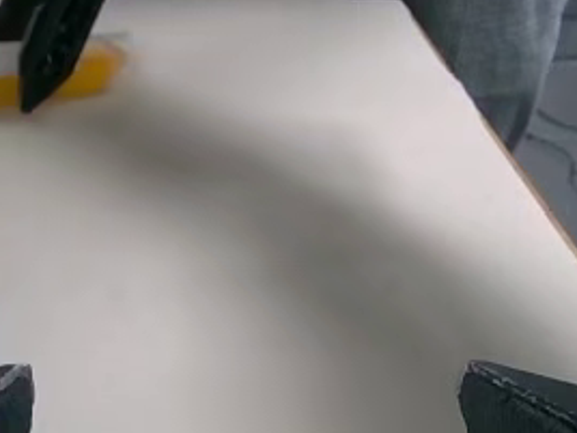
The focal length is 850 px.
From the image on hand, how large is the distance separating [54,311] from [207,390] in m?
0.067

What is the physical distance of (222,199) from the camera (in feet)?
1.221

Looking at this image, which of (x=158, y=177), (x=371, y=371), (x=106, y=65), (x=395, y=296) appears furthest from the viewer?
(x=106, y=65)

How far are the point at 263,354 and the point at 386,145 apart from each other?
0.605ft

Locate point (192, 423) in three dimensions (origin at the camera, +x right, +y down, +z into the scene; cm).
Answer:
(-2.8, 6.1, 24.8)

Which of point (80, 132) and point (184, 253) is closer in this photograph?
point (184, 253)

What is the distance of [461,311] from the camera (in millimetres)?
313

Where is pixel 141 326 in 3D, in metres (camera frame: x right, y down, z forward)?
(-0.050, 0.038, 0.287)

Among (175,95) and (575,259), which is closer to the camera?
(575,259)

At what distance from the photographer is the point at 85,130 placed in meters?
0.422

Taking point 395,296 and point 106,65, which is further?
point 106,65

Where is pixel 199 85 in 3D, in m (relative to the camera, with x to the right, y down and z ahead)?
(-0.051, -0.073, 0.486)

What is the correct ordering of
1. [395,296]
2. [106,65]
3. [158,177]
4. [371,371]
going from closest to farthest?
[371,371] → [395,296] → [158,177] → [106,65]

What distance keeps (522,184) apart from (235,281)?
0.532ft

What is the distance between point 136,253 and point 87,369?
0.240ft

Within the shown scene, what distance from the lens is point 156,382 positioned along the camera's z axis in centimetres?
26.3

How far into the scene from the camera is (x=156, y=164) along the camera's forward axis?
396 millimetres

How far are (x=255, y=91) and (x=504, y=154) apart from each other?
0.136 metres

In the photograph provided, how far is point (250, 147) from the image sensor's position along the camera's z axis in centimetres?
42.0

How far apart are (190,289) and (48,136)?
146 millimetres

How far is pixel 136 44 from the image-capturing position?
21.43 inches

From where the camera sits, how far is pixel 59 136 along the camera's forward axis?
1.355 feet

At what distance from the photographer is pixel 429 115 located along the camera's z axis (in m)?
0.477
